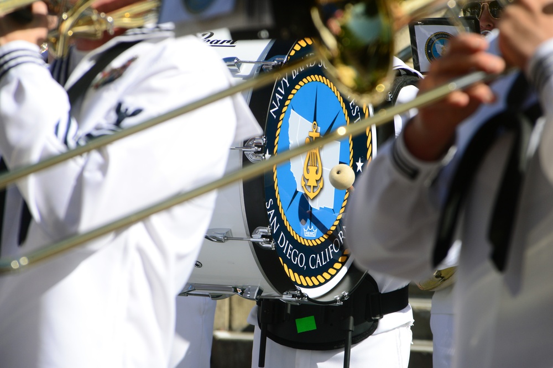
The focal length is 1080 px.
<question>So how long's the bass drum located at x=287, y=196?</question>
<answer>0.56m.</answer>
